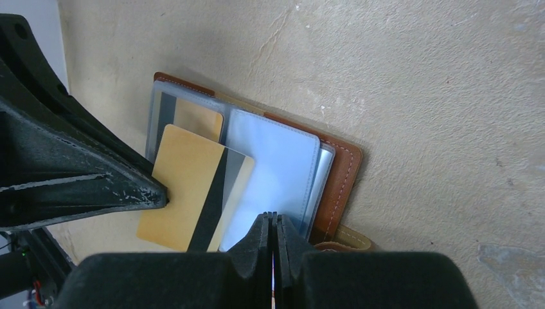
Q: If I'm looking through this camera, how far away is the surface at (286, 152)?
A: About 145 mm.
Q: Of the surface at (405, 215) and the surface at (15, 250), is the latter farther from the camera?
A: yes
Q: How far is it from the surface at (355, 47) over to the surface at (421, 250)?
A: ~95 mm
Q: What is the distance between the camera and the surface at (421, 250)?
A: Estimated at 122 mm.
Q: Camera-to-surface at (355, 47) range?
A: Close to 128 mm.
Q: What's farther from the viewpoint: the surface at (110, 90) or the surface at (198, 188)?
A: The surface at (110, 90), it's more distant.
